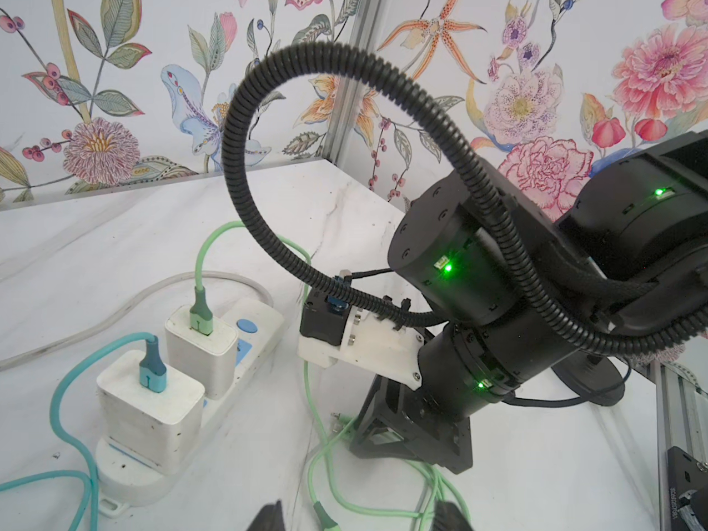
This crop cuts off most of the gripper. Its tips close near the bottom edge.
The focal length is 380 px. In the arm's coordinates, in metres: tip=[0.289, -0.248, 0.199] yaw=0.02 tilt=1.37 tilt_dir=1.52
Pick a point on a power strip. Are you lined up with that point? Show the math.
Power strip: at (135, 485)
Going straight down, the gripper lands: below the image
Offset right in the image: about -0.094 m
Offset up in the image: about 0.077 m
Image right, in the arm's axes = (cos(yaw), sin(yaw)) = (cos(0.02), sin(0.02)) = (1.000, 0.020)
Image up, in the arm's axes = (-sin(yaw), cos(yaw)) = (-0.020, 1.000)
Move = offset right * image right + offset up * image up = -0.094 * (1.000, 0.020) + 0.077 * (-0.020, 1.000) = (-0.096, 0.075) m
New position = tip + move = (0.289, -0.248) + (-0.096, 0.075) = (0.193, -0.173) m
Distance to move = sqrt((-0.096)^2 + 0.075^2) = 0.122 m
Lined up (within 0.02 m)? 0.122 >= 0.02, so no
